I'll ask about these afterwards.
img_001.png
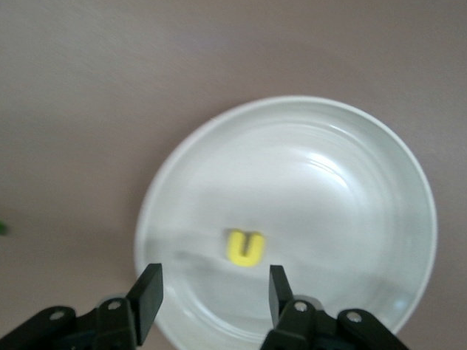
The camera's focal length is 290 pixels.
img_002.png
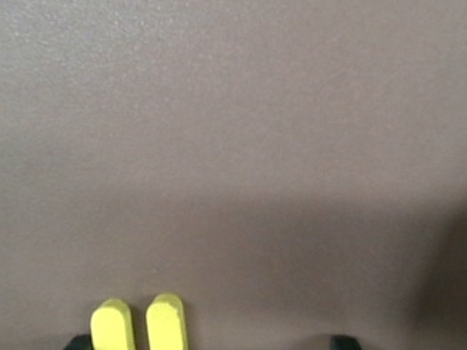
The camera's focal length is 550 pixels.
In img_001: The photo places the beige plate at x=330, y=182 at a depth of 20.3 cm.
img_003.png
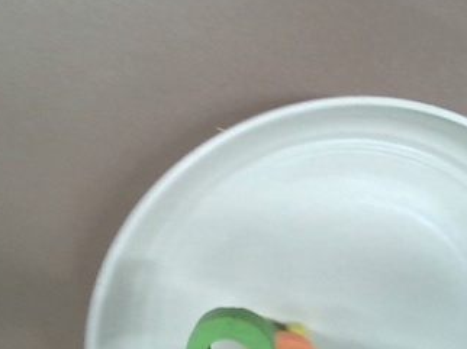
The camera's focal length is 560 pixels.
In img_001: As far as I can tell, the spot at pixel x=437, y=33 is 19.8 cm from the camera.
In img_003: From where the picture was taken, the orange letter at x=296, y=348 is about 19.1 cm away.
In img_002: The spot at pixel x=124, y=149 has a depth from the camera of 14.8 cm.
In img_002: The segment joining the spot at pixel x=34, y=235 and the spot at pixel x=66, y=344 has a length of 3.1 cm.
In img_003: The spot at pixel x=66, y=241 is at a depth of 23.0 cm.
